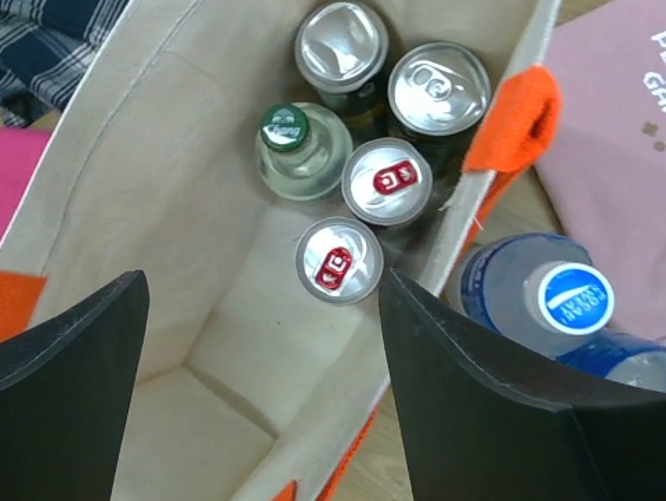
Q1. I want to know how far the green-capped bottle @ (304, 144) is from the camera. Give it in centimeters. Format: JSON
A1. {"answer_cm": 29.9}

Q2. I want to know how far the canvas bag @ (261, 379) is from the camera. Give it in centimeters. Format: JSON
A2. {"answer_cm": 44.7}

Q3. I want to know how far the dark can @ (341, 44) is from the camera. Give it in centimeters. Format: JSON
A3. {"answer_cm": 31.2}

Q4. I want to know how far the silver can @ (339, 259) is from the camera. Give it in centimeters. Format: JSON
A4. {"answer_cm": 31.5}

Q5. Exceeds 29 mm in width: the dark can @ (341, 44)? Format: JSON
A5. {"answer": true}

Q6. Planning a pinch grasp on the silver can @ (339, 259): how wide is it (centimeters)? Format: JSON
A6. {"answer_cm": 5.1}

